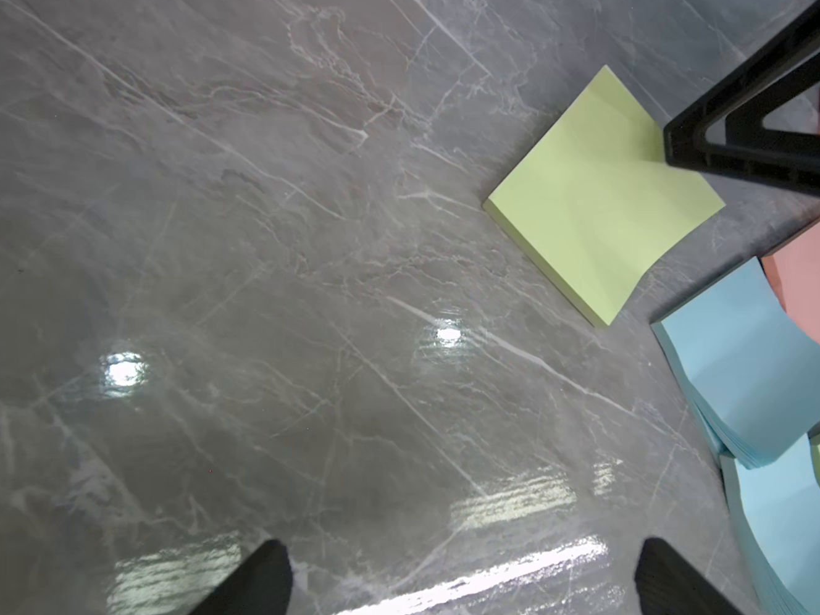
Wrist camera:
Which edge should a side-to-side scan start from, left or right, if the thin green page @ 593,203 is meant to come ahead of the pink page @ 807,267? left
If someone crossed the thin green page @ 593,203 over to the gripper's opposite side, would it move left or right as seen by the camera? left
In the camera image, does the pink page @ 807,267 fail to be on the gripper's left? yes
